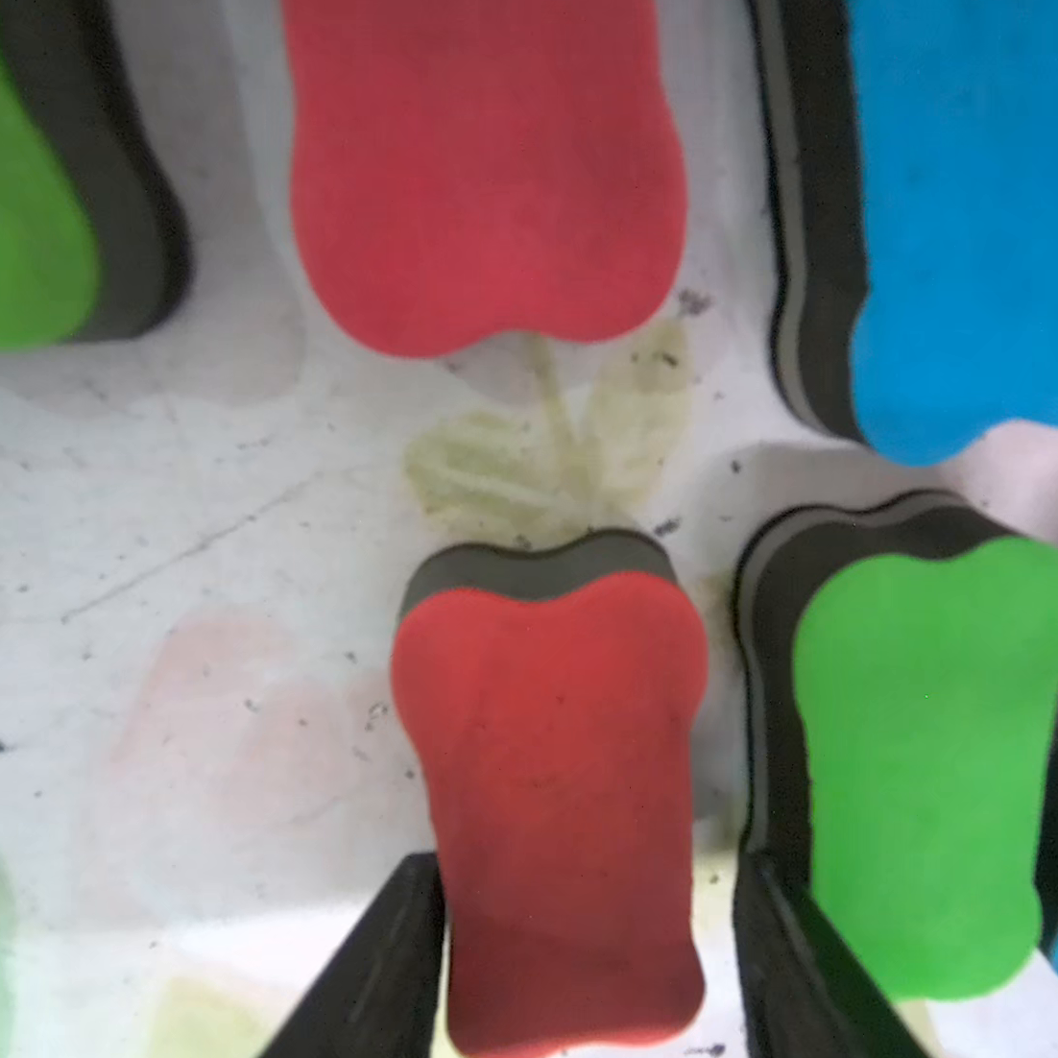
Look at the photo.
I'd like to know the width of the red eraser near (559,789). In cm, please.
3
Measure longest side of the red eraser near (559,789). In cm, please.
7
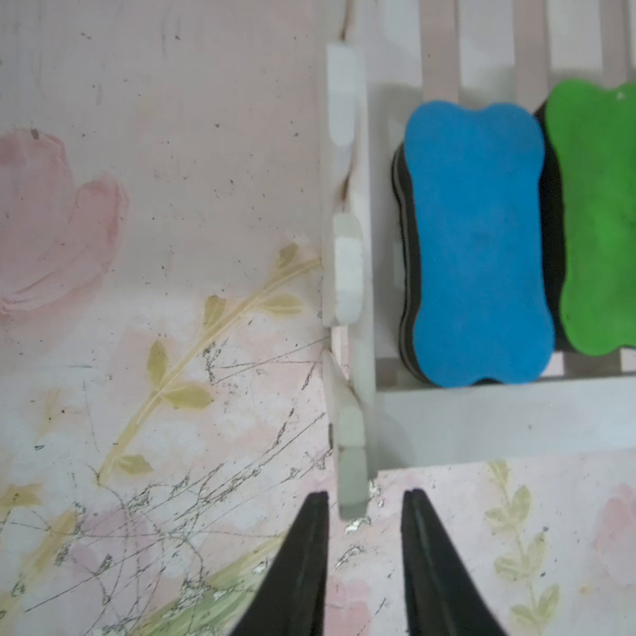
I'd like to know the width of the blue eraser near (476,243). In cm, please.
4
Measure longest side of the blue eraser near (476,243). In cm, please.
7
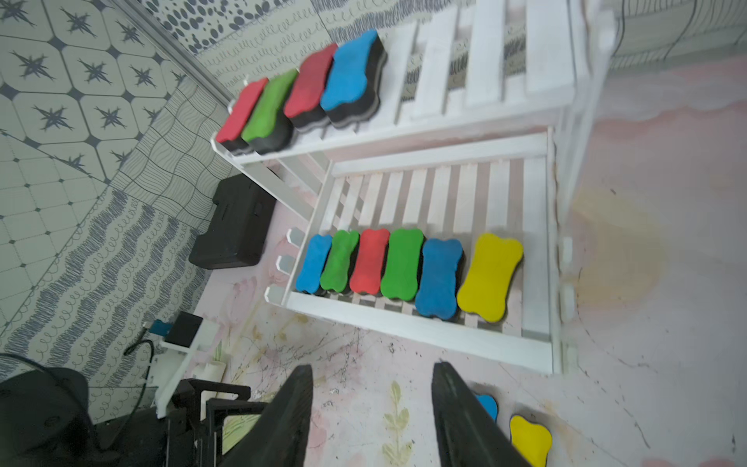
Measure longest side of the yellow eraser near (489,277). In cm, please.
7
